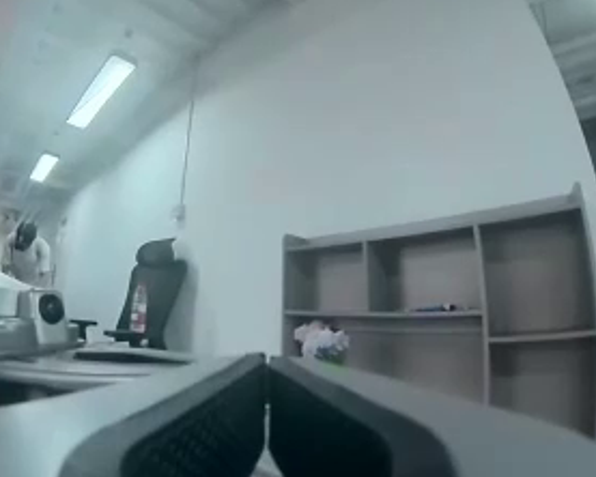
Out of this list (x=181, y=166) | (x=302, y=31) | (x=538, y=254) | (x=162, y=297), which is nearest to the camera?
(x=538, y=254)

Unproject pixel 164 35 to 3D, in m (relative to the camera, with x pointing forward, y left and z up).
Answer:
(1.998, 0.979, 1.481)

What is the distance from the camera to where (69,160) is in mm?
3663

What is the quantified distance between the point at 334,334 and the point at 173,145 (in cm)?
194.1

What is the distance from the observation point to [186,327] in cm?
176.1

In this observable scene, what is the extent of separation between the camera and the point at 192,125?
2.072 metres

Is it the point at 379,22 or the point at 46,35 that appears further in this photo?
the point at 46,35

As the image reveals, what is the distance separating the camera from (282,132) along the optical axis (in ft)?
4.858

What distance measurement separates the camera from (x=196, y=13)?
1840 millimetres

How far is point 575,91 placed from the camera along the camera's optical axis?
2148mm

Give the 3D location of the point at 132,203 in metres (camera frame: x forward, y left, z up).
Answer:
(2.548, 1.402, 0.282)

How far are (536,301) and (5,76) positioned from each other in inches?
146.17

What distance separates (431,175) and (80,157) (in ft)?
14.028

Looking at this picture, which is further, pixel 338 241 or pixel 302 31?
pixel 302 31

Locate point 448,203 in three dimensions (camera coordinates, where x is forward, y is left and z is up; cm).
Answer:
(95.3, -46.5, 10.3)

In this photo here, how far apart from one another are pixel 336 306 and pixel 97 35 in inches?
97.36

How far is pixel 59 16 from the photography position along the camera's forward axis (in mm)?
1630

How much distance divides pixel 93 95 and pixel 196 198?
1276mm

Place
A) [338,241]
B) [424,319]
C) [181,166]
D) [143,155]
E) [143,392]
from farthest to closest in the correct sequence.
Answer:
[143,155]
[181,166]
[338,241]
[424,319]
[143,392]

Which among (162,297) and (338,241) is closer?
(338,241)

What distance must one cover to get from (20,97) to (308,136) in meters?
3.016

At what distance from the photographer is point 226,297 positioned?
1.566 metres

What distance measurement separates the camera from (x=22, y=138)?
301.1cm
